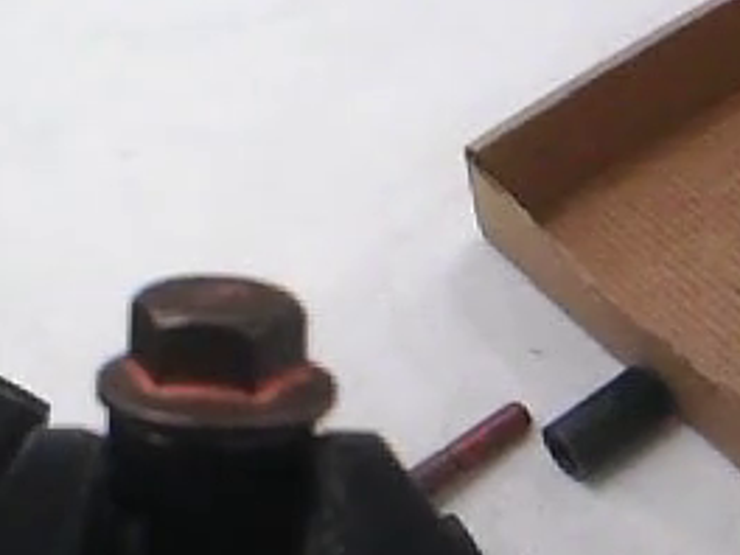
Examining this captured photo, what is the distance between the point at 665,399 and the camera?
409 millimetres

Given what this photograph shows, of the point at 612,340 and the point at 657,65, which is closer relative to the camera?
the point at 612,340

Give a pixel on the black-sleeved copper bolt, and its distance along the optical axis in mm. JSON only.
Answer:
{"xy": [206, 522], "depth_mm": 106}

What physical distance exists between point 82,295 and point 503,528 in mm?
179

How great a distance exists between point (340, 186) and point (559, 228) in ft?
0.28

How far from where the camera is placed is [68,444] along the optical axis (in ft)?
0.36

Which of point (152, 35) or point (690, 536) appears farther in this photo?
point (152, 35)

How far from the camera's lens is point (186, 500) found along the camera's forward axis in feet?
0.34

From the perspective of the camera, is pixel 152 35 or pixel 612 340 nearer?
pixel 612 340

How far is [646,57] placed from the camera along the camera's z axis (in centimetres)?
46.9

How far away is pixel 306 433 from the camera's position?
108 mm

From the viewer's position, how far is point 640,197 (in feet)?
1.56

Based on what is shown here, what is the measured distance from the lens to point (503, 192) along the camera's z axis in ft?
1.44

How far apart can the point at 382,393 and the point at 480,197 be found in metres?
0.07

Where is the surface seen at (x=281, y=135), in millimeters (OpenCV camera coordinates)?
(-34, -55, 532)

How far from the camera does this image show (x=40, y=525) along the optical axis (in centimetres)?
9.6

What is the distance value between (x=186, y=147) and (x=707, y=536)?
0.25 m

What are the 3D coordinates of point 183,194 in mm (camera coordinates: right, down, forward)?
(-71, -31, 519)
